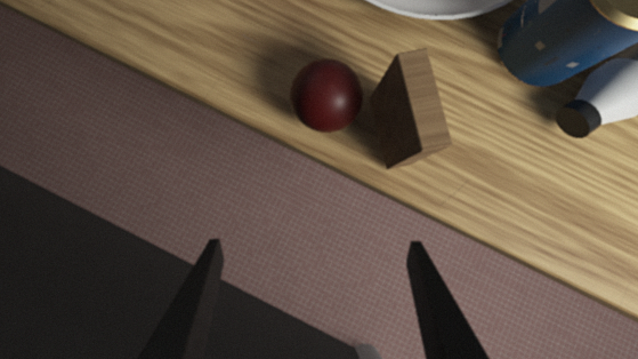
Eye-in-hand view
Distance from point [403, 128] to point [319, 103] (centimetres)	6.3 cm
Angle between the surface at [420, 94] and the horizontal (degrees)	0°
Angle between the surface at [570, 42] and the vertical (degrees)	0°
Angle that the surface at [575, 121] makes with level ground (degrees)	90°
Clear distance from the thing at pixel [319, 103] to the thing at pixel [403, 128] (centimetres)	1.2 cm
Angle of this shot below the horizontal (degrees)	84°
